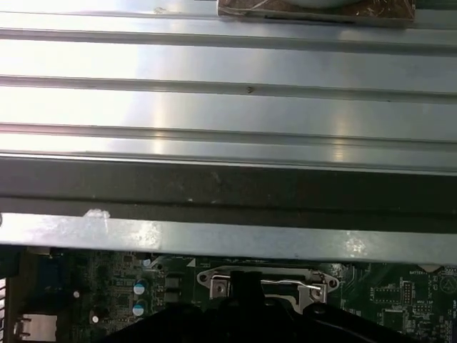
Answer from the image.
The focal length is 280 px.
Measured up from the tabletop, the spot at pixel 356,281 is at 3.3 centimetres.
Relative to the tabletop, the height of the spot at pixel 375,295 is 3.4 centimetres.
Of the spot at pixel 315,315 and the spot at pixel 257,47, the spot at pixel 315,315 is higher.
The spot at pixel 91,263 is 3.3 centimetres above the tabletop.
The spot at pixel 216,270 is 3.8 centimetres above the tabletop.
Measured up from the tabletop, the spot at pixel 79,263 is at 3.3 centimetres.
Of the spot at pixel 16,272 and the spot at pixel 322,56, the spot at pixel 322,56 is lower.
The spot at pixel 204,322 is 13.5 centimetres above the tabletop.
